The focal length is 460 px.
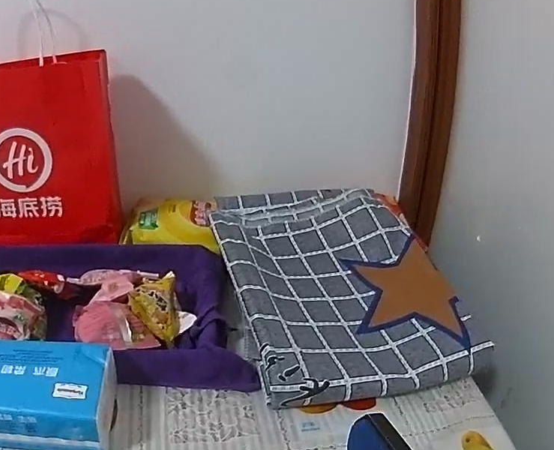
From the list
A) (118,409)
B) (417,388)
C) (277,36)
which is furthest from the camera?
(277,36)

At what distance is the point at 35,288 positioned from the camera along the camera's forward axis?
1.463 feet

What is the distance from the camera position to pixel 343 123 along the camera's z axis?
0.708 meters

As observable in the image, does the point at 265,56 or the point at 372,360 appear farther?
the point at 265,56

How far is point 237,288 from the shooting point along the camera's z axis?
0.475 m

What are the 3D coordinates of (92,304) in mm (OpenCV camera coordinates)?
(-186, 79, 438)

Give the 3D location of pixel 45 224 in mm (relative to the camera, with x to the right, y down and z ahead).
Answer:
(-291, -5, 536)

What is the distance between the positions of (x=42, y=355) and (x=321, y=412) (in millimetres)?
252

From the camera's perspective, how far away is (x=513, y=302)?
0.556m

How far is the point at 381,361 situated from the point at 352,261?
17.0 centimetres

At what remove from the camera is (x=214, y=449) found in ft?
1.130

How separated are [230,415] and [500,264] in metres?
0.421

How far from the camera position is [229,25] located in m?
0.608

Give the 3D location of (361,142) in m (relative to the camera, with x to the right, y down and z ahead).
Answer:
(0.139, -0.131, 0.729)

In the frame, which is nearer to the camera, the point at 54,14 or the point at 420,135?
the point at 54,14

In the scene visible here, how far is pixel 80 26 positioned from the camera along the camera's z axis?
55.5 centimetres

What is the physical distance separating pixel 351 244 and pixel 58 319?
373mm

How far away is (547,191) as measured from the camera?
491 millimetres

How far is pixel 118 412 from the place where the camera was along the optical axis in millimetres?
366

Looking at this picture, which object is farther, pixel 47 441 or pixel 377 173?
pixel 377 173

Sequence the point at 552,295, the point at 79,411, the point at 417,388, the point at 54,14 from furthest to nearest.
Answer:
1. the point at 54,14
2. the point at 552,295
3. the point at 417,388
4. the point at 79,411

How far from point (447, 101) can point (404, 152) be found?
4.82 inches

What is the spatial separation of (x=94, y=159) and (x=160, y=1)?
246 millimetres
